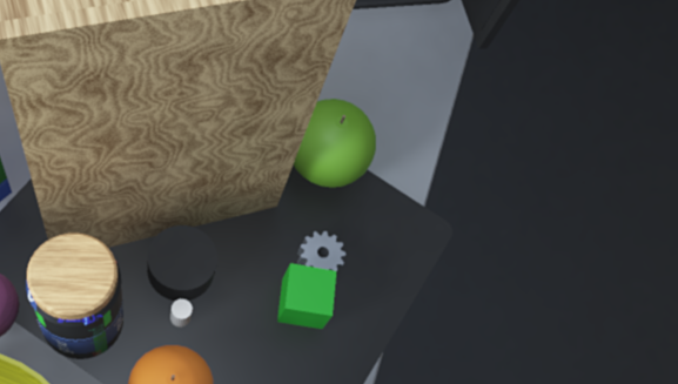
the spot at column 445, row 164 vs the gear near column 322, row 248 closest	The gear near column 322, row 248
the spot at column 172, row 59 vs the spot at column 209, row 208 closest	The spot at column 172, row 59
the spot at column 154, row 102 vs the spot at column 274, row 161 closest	The spot at column 154, row 102
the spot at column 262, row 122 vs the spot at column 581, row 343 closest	The spot at column 262, row 122
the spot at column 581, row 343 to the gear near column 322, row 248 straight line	87.2 centimeters
